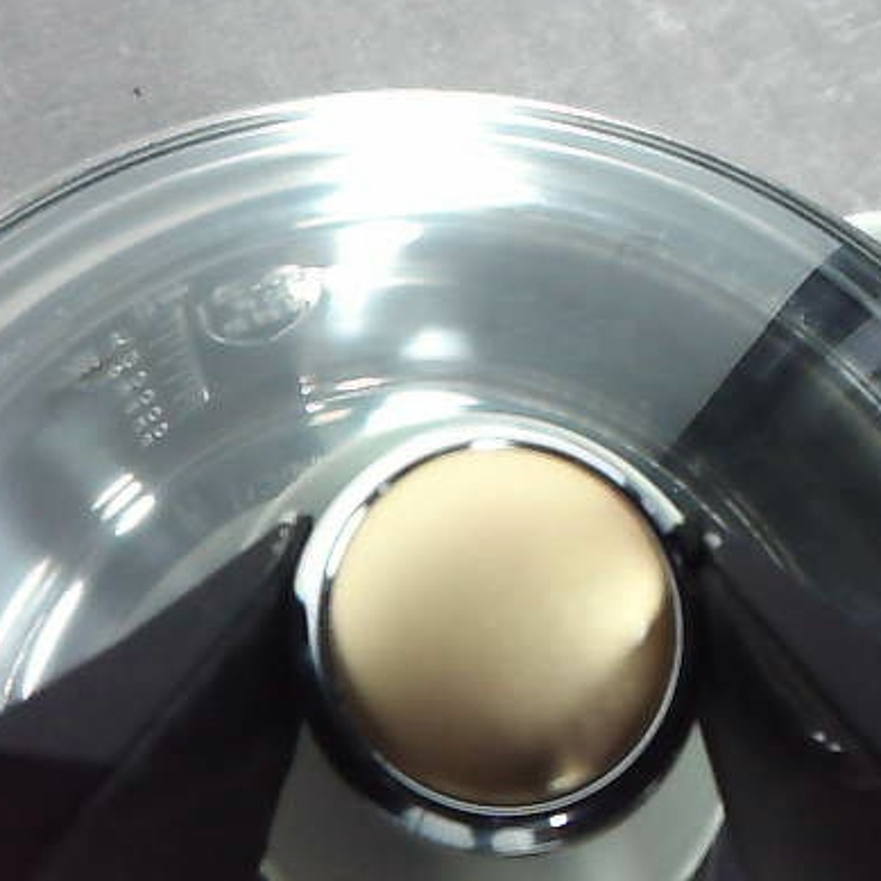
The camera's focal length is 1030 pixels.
**The lid at (96, 363): left or right of the hand?**
Left

**Along the approach axis only, how far from the fingertips to the lid at (96, 363) (centimeters)?**
7.7 centimetres

**What is the distance that the fingertips are from the knob at (499, 621) (centimeters)?**
2.4 centimetres

